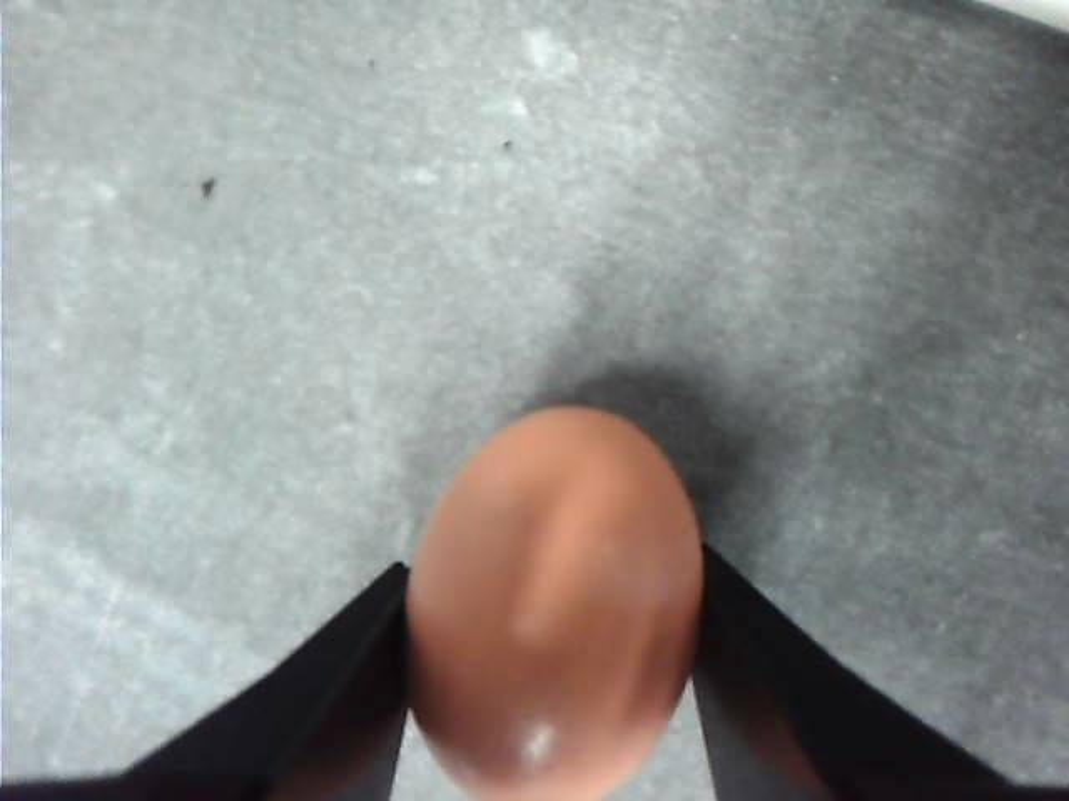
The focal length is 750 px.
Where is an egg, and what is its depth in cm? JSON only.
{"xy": [555, 596], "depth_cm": 8.9}
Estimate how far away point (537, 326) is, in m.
0.132
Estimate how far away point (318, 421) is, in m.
0.139
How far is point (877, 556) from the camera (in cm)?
12.4
